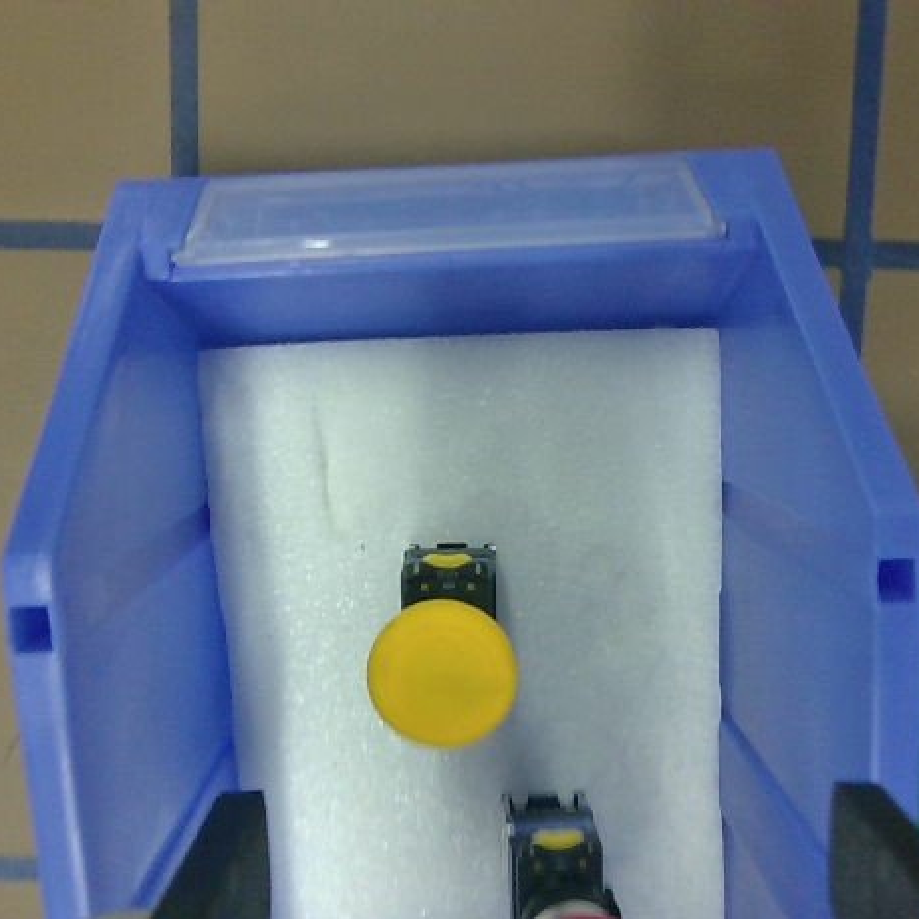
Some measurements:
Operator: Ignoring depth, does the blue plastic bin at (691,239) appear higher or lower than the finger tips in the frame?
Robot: higher
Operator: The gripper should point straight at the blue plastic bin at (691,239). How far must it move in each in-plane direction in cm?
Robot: right: 4.9; up: 11.3
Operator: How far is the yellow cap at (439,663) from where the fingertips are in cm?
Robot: 7.6
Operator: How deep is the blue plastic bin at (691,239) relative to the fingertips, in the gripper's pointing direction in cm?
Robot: 11.2
